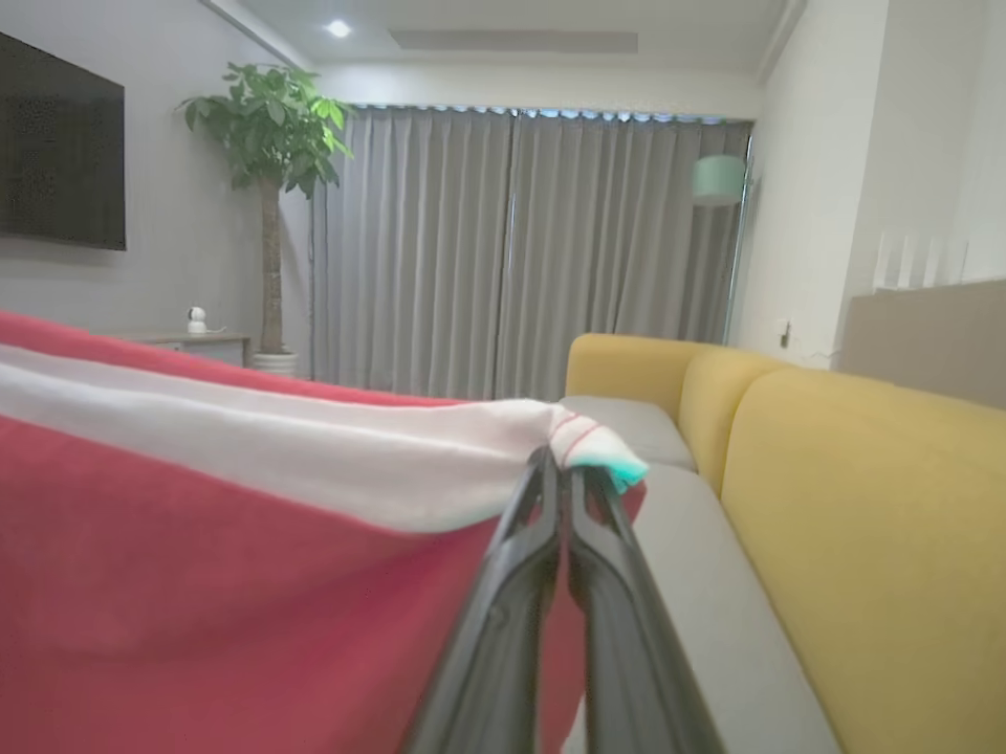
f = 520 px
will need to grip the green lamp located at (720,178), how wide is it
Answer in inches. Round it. The green lamp located at (720,178): about 11 in.
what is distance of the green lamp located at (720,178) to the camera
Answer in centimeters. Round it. Roughly 283 cm from the viewpoint.
